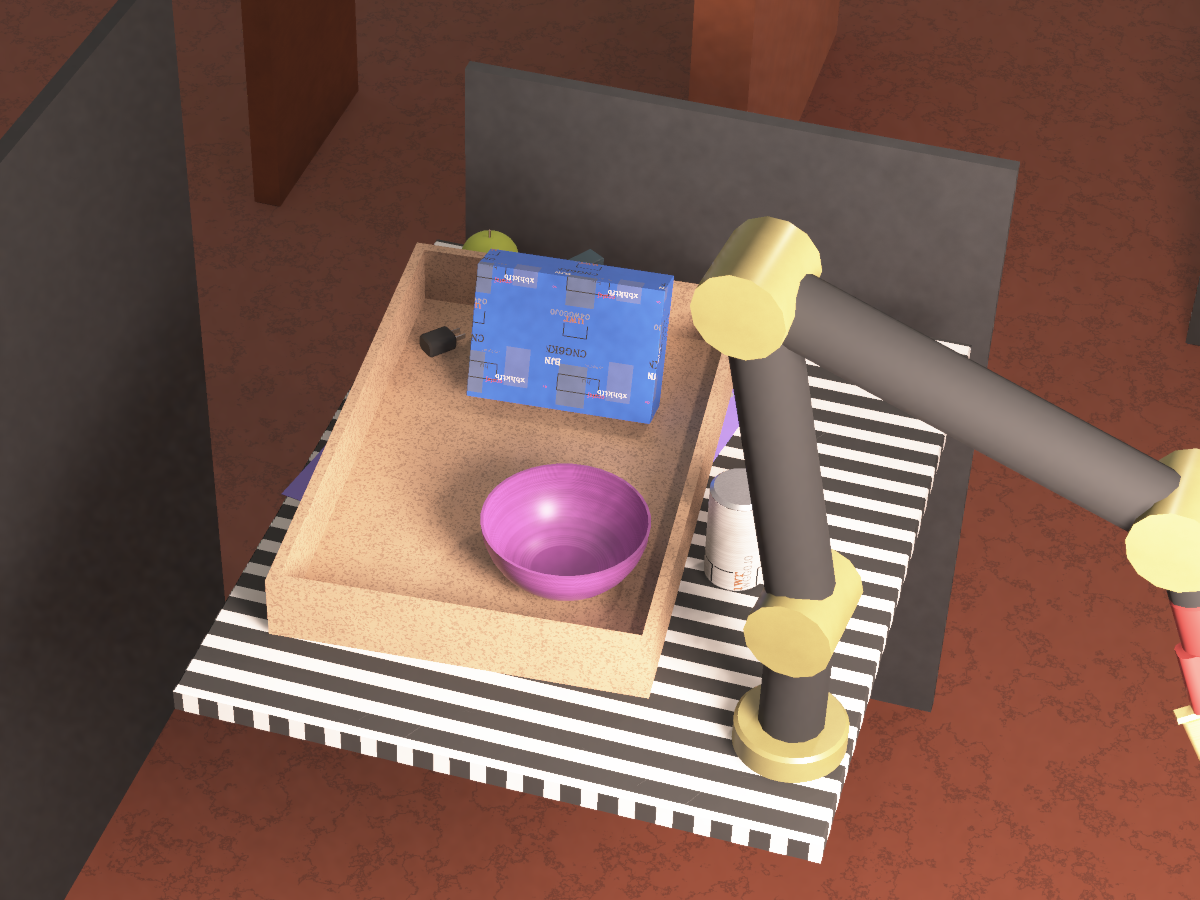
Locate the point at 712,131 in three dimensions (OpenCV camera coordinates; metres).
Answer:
(0.137, -0.389, 3.190)

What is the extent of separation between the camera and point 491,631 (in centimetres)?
262.9

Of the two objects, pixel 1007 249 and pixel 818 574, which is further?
pixel 1007 249

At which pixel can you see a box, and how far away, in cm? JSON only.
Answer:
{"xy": [569, 335], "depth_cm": 291.6}

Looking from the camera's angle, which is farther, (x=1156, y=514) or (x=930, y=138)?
(x=930, y=138)

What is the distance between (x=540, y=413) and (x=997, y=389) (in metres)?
0.83

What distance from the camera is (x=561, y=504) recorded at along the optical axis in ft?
9.23

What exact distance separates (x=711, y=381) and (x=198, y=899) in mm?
1006

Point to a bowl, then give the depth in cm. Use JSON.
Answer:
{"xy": [565, 530], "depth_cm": 281.3}

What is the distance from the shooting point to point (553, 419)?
297.0cm

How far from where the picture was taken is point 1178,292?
14.689 ft

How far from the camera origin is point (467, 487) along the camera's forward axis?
2877 millimetres

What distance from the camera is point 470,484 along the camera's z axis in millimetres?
2881

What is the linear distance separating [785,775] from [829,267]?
0.91m

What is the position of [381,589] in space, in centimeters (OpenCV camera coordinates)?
(-23.0, 14.7, 275.0)

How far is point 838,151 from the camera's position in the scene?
124.28 inches

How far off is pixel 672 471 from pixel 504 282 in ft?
0.92

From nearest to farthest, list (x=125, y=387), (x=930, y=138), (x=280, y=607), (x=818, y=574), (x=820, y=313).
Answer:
(x=820, y=313), (x=818, y=574), (x=280, y=607), (x=125, y=387), (x=930, y=138)

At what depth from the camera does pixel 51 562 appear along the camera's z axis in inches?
123.22
